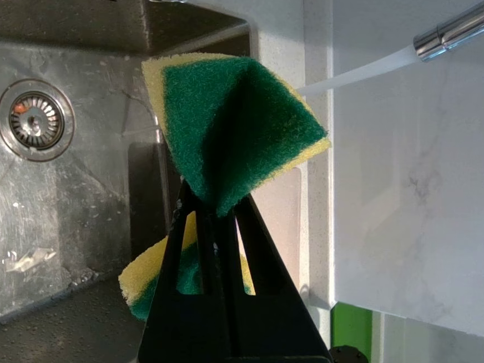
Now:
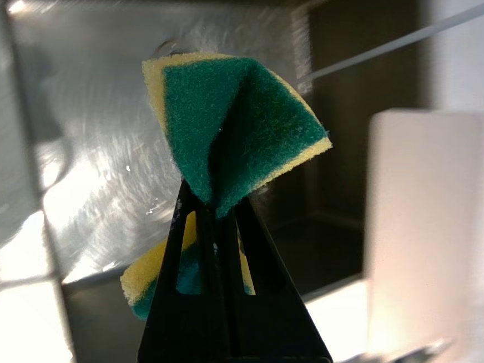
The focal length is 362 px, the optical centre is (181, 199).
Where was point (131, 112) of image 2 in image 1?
out of view
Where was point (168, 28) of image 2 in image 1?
[21, 66]
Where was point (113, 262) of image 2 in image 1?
out of view
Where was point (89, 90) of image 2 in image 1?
out of view
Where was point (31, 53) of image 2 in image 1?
out of view
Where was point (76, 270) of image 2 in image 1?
out of view
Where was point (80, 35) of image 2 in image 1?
out of view
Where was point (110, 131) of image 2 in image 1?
out of view
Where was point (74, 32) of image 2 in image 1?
out of view
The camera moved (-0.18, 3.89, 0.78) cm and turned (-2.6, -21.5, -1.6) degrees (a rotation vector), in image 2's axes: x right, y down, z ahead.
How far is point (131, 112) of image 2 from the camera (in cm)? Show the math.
In image 1: out of view, so can't triangulate
Depth ~ 50.7 cm
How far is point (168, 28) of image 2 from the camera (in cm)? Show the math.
In image 1: (21, 66)
Lens distortion: small
Corrected for the turn = (21, 66) rotated by (2.6, 21.5, 1.6) degrees = (168, 57)
Disparity in y = 57 - 28 = 29 px
Pixels from centre = 57 - 199 = -142 px
Depth = (focal length * move down - pixels from centre * move ahead) / disparity = (362 * 3.89 - (-142) * 0.78) / 29 = (1408.18 - (-110.76)) / 29 = 1518.94 / 29 = 52.4 cm
